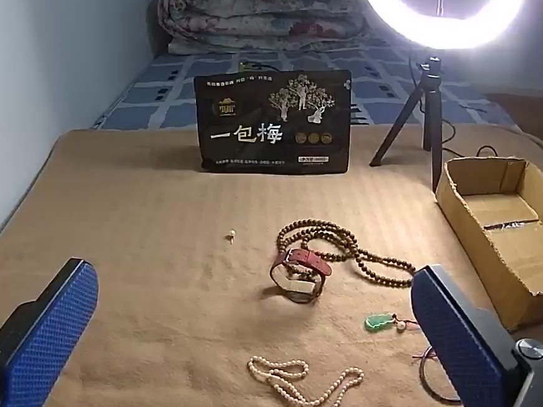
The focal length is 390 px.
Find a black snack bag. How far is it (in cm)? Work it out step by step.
Location: (273, 122)
Edges: (196, 120), (350, 123)
Size in the image = √((350 - 196)² + (123 - 120)²) = 154 px
Real size ≈ 23.8 cm
Depth = focal length · real size / size in the image = 390 · 23.8 / 154 = 60.3 cm
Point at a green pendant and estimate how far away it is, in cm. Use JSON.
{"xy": [377, 322], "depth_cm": 35.5}
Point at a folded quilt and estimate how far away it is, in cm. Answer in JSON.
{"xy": [262, 7], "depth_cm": 120.5}
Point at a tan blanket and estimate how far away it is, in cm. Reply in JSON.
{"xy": [157, 324], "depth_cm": 36.4}
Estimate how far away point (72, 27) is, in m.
0.72
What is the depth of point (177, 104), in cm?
90.0
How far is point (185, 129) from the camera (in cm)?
74.9
